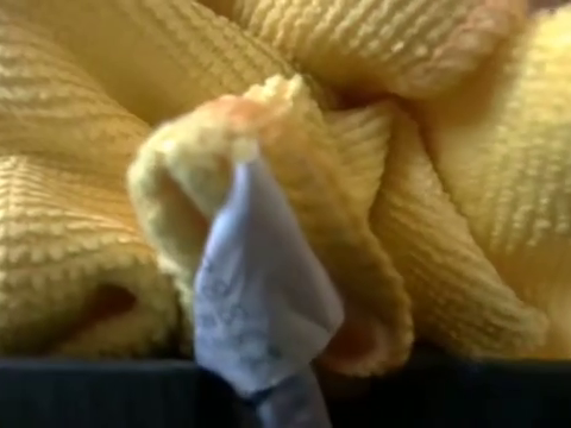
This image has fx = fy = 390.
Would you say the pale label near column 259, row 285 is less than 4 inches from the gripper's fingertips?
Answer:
Yes
